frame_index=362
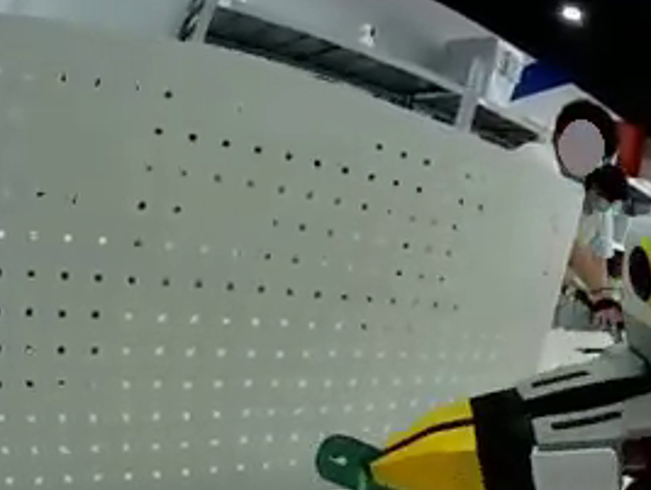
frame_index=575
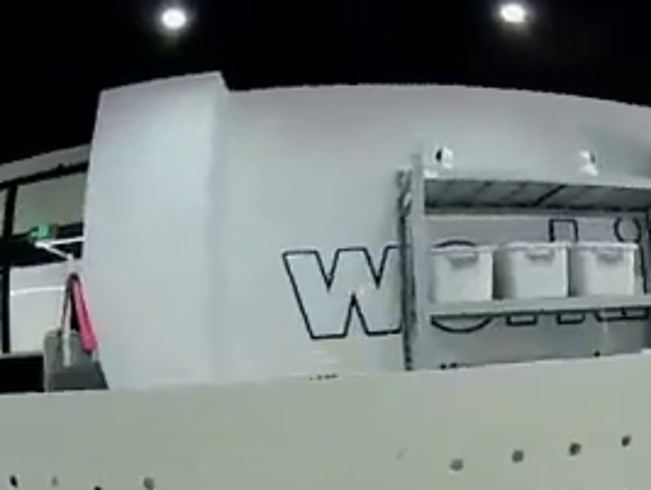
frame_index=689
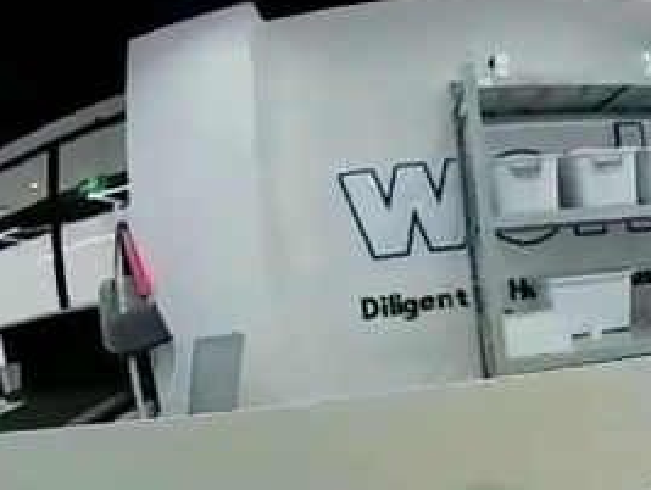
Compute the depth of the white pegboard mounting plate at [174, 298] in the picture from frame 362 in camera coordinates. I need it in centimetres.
37.3

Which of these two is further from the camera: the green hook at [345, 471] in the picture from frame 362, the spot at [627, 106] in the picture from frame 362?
spot at [627, 106] in the picture from frame 362

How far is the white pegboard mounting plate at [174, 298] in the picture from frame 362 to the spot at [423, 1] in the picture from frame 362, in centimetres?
336.5

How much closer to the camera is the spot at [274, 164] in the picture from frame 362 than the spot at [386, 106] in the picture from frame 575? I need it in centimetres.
242.5

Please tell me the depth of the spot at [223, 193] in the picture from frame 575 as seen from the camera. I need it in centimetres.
271.5

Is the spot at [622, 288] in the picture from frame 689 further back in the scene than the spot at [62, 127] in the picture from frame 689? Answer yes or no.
no

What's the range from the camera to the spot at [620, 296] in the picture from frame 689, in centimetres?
196.7

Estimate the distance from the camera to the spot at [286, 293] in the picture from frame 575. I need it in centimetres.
263.8

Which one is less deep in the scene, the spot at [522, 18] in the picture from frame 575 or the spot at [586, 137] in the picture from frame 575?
spot at [522, 18] in the picture from frame 575

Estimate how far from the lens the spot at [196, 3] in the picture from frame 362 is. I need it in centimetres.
253.1

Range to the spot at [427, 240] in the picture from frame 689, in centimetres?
250.2

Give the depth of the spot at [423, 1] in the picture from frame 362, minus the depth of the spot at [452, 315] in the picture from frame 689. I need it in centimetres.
72.3

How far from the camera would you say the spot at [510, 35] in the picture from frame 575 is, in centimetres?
262.8

